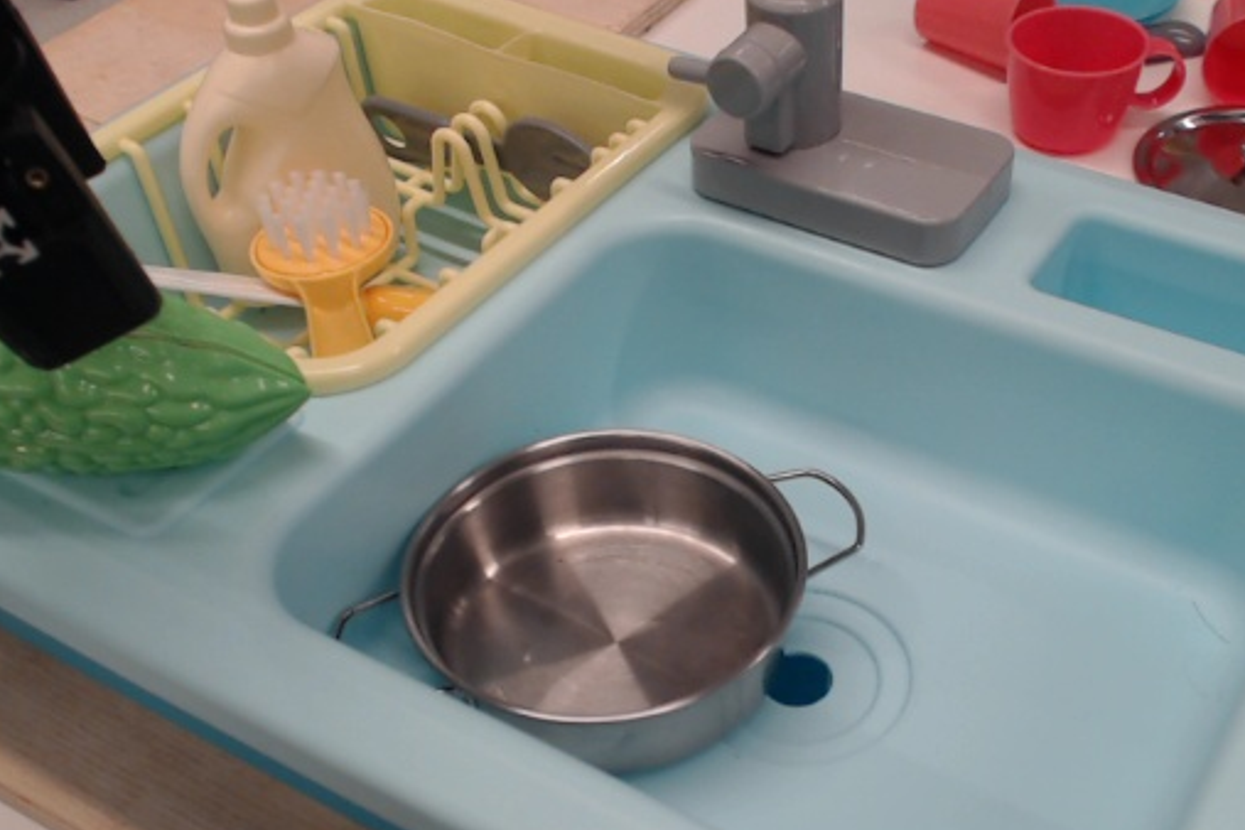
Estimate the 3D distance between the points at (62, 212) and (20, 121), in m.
0.016
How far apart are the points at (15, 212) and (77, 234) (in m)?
0.017
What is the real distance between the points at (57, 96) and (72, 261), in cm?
6.0
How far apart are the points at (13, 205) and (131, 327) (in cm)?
4.4
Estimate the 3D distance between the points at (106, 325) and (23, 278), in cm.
1.8
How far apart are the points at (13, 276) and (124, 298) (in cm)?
1.9
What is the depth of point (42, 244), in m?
0.255
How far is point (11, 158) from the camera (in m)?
0.242
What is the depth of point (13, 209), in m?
0.239
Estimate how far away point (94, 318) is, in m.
0.278
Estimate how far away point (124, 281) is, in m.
0.269
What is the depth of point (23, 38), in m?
0.296
